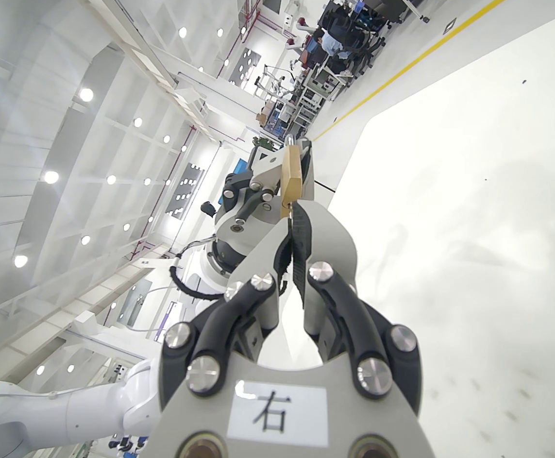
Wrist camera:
1. depth of the spot at x=69, y=160
(in metres) A rough figure will do.
Somewhere near 3.8 meters.
2. Range to the spot at x=75, y=288 in metres? A rough figure will do.
I'd say 5.2 meters.
3. What's the camera depth reading for the spot at x=321, y=269 in metres? A rough figure will do.
0.1 meters, roughly.
